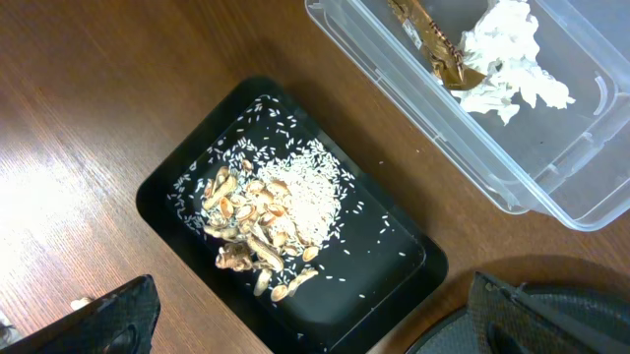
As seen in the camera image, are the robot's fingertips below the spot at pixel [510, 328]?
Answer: no
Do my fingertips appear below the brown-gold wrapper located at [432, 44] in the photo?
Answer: yes
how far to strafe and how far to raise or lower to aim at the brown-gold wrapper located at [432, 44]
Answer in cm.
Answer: right by 10.8, up by 5.4
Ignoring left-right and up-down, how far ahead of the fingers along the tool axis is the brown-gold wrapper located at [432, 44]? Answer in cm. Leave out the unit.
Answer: 25.1
